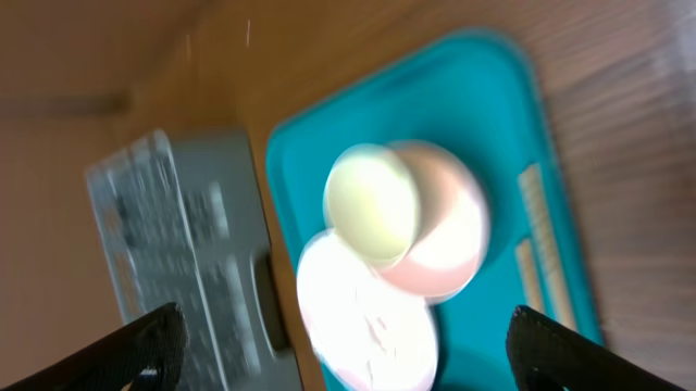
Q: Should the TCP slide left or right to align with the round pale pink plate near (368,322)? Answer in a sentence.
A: For alignment with the round pale pink plate near (368,322), the direction of travel is right.
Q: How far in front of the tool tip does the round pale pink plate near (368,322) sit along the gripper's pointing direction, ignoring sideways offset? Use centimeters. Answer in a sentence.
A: The round pale pink plate near (368,322) lies ahead of the gripper tips, along the gripper axis, by 21.1 centimeters.
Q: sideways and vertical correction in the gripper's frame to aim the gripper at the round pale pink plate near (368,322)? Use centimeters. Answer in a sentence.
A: It's 2.3 centimeters right and 20.6 centimeters down in the gripper's frame.
